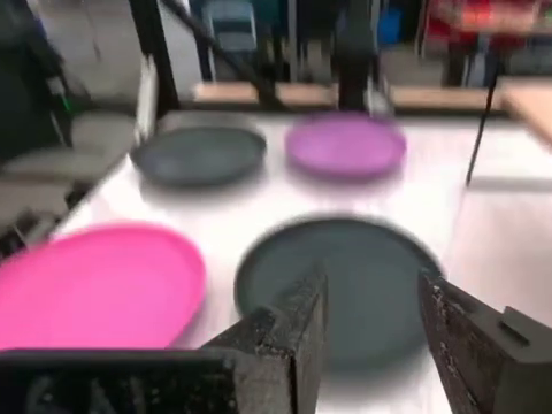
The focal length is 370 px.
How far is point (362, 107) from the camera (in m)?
0.709
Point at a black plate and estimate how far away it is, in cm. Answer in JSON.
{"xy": [200, 155], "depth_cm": 57.1}
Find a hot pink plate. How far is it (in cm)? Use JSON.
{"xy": [104, 289], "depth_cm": 35.0}
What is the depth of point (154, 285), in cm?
35.6
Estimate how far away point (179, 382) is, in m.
0.037
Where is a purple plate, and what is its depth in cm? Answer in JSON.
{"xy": [346, 145], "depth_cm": 61.7}
